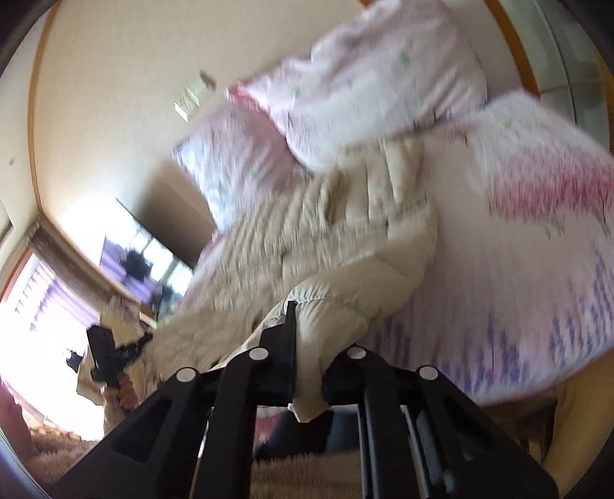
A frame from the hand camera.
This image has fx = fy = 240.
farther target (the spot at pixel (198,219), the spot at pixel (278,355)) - the spot at pixel (198,219)
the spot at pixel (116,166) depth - 87 cm
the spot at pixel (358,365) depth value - 7 cm
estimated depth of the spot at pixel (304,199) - 44 cm
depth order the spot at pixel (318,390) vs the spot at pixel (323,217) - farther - the spot at pixel (323,217)
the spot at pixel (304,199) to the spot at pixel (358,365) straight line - 40 cm
